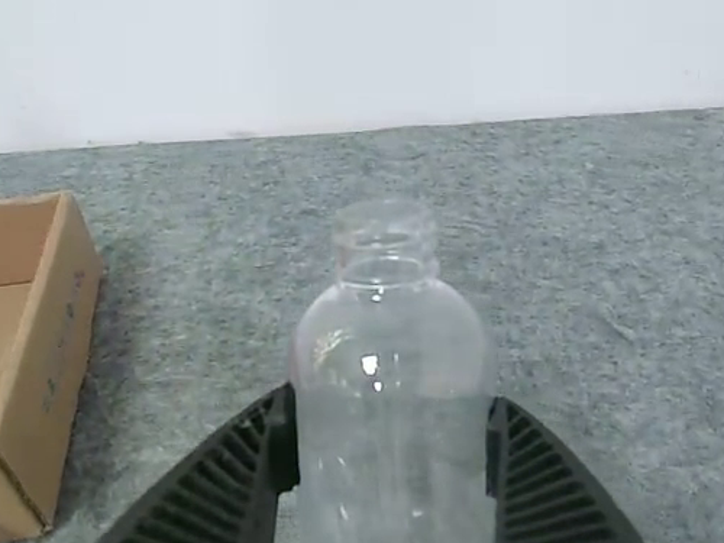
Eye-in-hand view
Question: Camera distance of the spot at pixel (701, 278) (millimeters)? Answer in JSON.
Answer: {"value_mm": 344}

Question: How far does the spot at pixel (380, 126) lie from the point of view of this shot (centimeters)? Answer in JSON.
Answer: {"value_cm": 48.3}

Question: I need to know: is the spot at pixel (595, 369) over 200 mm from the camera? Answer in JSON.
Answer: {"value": true}

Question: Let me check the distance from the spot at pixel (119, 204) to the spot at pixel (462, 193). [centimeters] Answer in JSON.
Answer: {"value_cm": 21.5}

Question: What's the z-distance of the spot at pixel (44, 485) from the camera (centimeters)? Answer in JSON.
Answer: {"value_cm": 24.8}

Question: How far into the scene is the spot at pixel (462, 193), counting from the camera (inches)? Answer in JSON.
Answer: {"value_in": 16.3}

